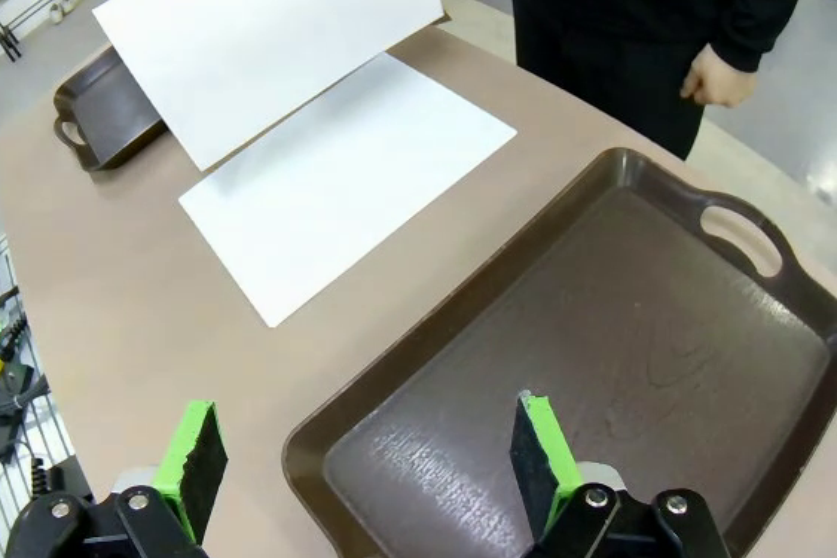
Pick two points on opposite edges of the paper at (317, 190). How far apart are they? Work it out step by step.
True span ≈ 29.5 cm
Endpoints: (225, 264), (446, 89)
Span in pixels = √((446 − 225)² + (264 − 89)²) = 282 px
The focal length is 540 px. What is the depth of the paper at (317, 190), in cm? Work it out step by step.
Distance = focal length × true span ÷ span in pixels = 540 × 29.5 ÷ 282 = 56.5 cm
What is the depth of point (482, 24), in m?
2.053
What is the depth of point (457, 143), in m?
0.514
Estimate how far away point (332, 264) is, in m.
0.471
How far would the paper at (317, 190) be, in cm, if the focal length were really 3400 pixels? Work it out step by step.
Distance = focal length × true span ÷ span in pixels = 3400 × 29.5 ÷ 282 = 355.7 cm
